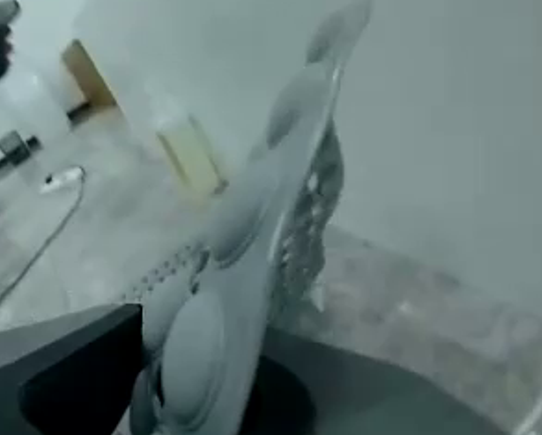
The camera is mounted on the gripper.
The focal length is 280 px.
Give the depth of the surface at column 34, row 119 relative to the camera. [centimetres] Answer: The camera is 149.5 cm from the surface at column 34, row 119.
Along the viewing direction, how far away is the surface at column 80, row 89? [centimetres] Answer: Its depth is about 214.5 cm.
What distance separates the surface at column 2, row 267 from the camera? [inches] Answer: Around 26.3 in.
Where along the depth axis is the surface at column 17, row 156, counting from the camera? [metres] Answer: Close to 1.637 m.
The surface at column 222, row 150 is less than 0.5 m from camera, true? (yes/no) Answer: No
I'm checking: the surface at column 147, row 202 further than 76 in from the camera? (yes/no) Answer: No
